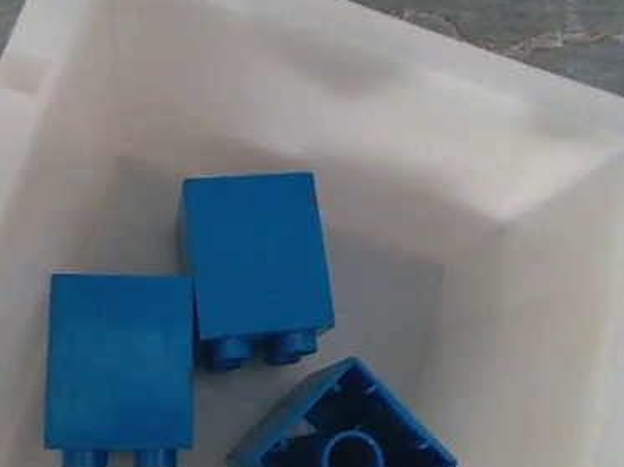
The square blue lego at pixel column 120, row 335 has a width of 0.031 meters.
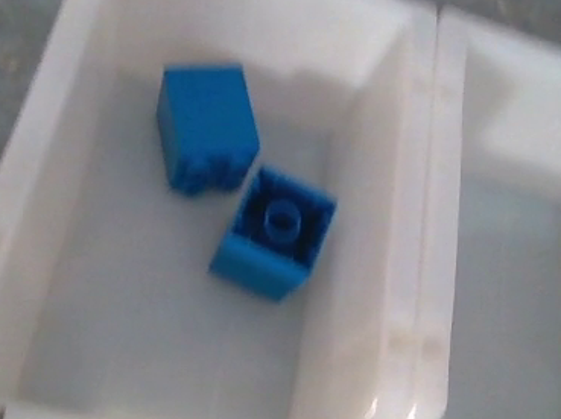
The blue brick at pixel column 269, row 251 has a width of 0.032 meters.
